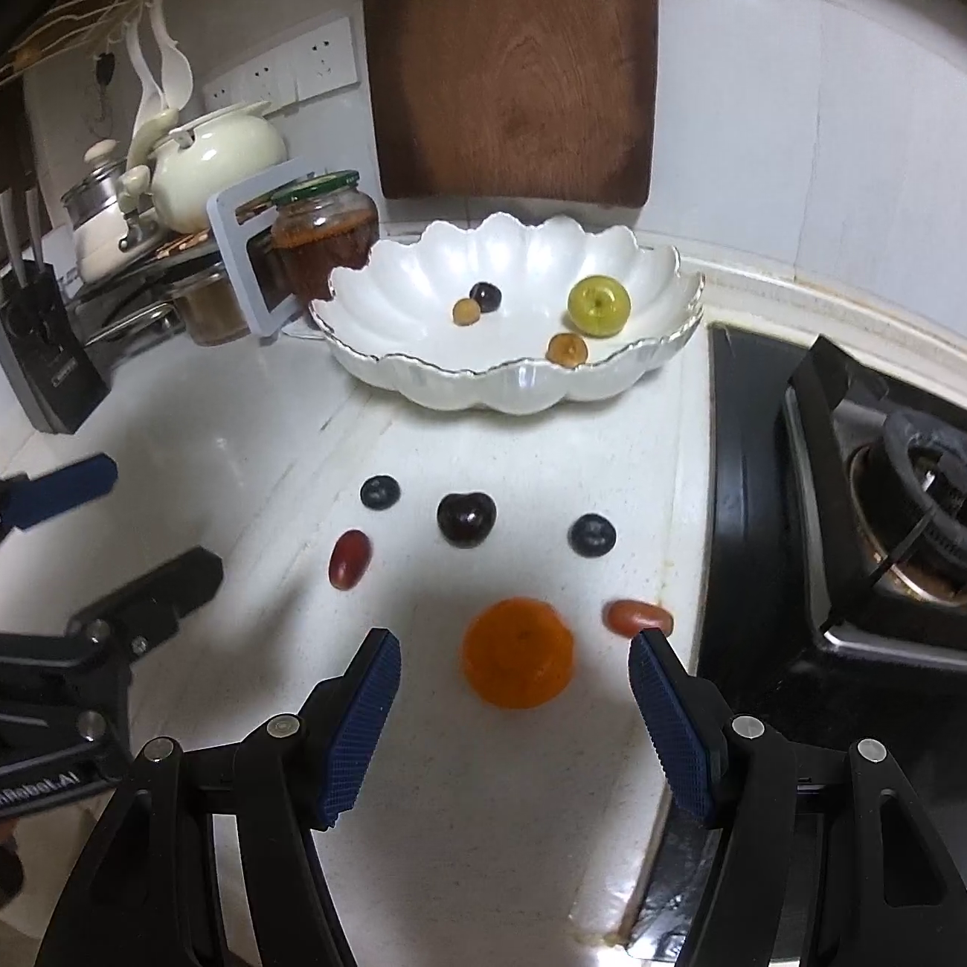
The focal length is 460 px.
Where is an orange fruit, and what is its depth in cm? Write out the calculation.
Pixel: (518, 649)
Endpoints: (462, 653), (573, 653)
Apparent size = 573 - 462 = 111 px
True size ≈ 4.2 cm
Depth = focal length · true size / apparent size = 460 · 4.2 / 111 = 17.4 cm
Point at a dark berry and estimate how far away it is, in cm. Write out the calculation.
Pixel: (592, 535)
Endpoints: (576, 520), (608, 552)
Apparent size = √((608 - 576)² + (552 - 520)²) = 45 px
True size ≈ 2.2 cm
Depth = focal length · true size / apparent size = 460 · 2.2 / 45 = 22.5 cm
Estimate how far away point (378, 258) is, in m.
0.347
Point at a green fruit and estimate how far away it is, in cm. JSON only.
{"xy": [601, 307], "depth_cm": 30.8}
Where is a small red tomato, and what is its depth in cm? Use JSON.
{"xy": [352, 549], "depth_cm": 21.7}
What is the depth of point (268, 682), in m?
0.187
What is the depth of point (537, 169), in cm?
32.6
